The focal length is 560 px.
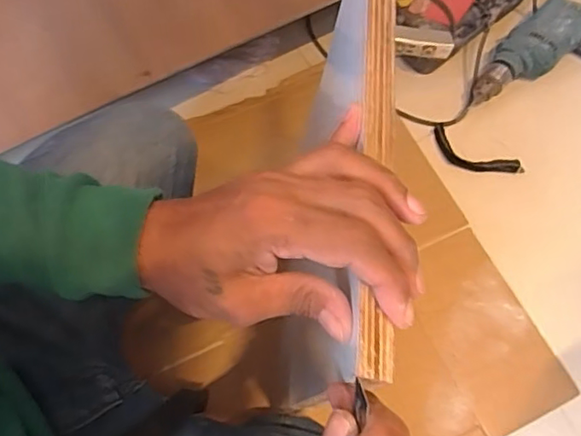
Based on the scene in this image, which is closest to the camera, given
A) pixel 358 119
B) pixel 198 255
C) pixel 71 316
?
pixel 198 255

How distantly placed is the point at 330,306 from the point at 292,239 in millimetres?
46

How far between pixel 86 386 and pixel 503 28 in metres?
0.889

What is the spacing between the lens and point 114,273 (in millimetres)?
303

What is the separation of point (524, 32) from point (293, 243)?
2.637 feet

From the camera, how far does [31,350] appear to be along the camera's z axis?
42.7 centimetres

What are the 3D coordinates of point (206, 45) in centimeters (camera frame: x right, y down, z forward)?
(-11.1, -22.7, 72.7)

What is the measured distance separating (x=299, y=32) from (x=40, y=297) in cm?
66.1

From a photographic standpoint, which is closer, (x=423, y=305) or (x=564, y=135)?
(x=423, y=305)

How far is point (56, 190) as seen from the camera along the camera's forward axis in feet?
1.027

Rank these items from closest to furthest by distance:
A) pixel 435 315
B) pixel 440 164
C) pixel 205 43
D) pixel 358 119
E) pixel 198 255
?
pixel 198 255 < pixel 358 119 < pixel 205 43 < pixel 435 315 < pixel 440 164

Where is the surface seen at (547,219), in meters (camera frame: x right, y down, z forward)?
(0.374, 0.002, 0.871)

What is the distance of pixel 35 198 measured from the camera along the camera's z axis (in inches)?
12.09

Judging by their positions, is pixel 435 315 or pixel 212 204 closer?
pixel 212 204

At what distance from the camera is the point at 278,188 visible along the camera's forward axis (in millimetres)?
286

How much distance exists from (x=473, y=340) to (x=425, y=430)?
0.140 m

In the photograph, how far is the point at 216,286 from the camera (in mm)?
292

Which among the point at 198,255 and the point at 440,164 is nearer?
the point at 198,255

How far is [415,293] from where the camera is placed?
287 mm

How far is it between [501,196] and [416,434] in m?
0.374

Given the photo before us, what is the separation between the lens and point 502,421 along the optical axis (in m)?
0.764

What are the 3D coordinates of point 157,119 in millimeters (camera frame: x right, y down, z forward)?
(-144, -106, 591)

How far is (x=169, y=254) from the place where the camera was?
0.964 ft
